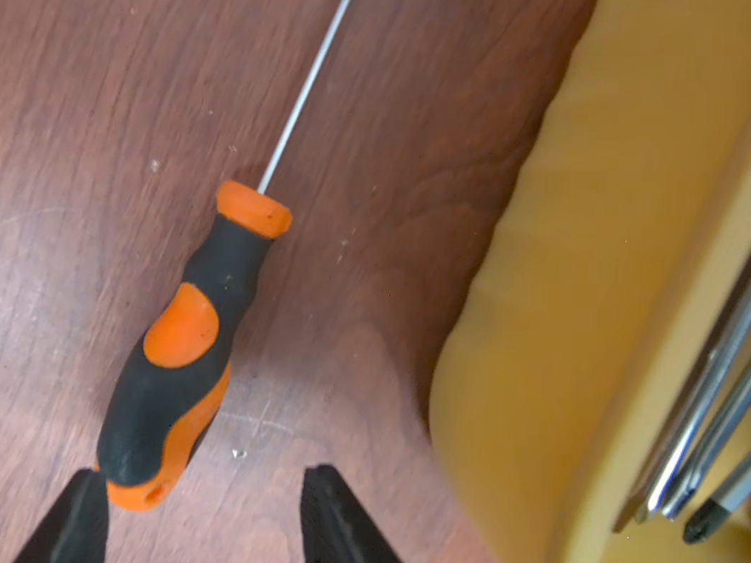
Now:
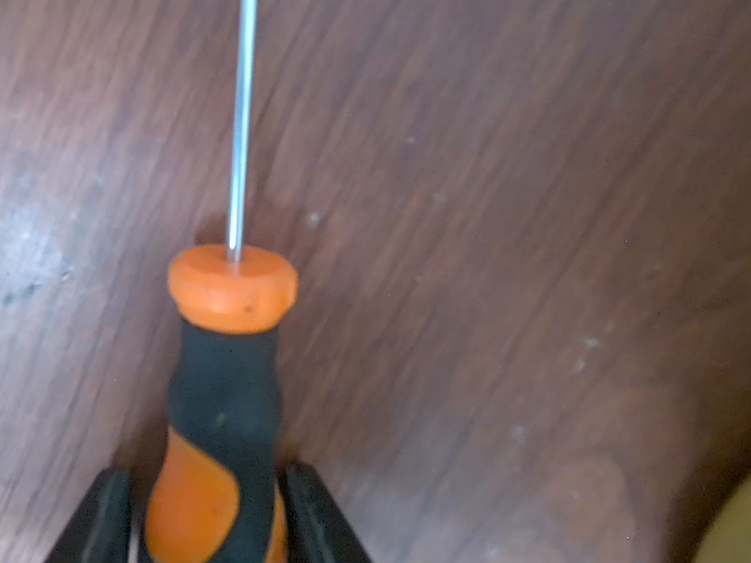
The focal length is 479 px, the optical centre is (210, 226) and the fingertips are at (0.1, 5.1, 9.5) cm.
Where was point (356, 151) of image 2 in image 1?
[178, 120]
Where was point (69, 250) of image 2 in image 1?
out of view
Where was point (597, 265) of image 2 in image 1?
[337, 189]
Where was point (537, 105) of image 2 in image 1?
[283, 89]
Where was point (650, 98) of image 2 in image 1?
[349, 83]
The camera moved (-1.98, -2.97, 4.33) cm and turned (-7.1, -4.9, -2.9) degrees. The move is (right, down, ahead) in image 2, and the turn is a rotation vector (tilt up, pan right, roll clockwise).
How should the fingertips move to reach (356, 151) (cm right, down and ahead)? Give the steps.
Same point in image 1: (178, 120)
Lens distortion: small
Without the rotation = (178, 120) rotated by (7.1, 4.9, 2.9) degrees = (226, 55)
Parallax in x = 226 - 356 = -130 px
Pixels from centre = 226 - 210 = 16 px
Depth = (focal length · move right - pixels from centre · move ahead) / parallax = (479 · (-1.98) - 16 · 4.33) / (-130) = (-948.42 - 69.28) / (-130) = -1017.7 / (-130) = 7.8 cm
Right of the camera = (x - centre x) · depth / focal length = (356 - 210) · 7.8 / 479 = 2.4 cm
Down from the camera = (y - centre y) · depth / focal length = (151 - 226) · 7.8 / 479 = -1.2 cm
Offset = (right, down, depth) - fingertips = (2.4, -1.2, 7.8) - (0.1, 5.1, 9.5) = (2.3, -6.3, -1.7) cm
Is that point where the fingertips would close? no
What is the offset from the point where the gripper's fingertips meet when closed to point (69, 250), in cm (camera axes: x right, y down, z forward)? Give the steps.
Same point in image 1: out of view, so can't triangulate
Estimated depth ≈ 8.2 cm
Right of the camera = (x - centre x) · depth / focal length = (69 - 210) · 8.2 / 479 = -2.4 cm
Down from the camera = (y - centre y) · depth / focal length = (250 - 226) · 8.2 / 479 = 0.4 cm
Offset = (right, down, depth) - fingertips = (-2.4, 0.4, 8.2) - (0.1, 5.1, 9.5) = (-2.5, -4.7, -1.3) cm
Is that point where the fingertips would close? no
